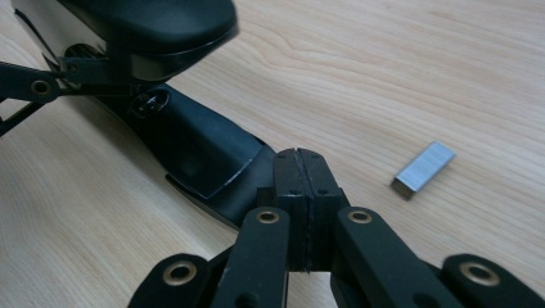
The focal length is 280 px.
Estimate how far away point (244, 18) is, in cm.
26.2
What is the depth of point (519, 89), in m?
0.18
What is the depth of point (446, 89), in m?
0.19
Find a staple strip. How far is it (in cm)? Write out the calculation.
Location: (424, 168)
Edge pixels: (413, 159), (431, 179)
Apparent span = √((431 − 413)² + (179 − 159)²) = 27 px
Actual span ≈ 1.3 cm
Distance = focal length × actual span ÷ apparent span = 280 × 1.3 ÷ 27 = 13.5 cm
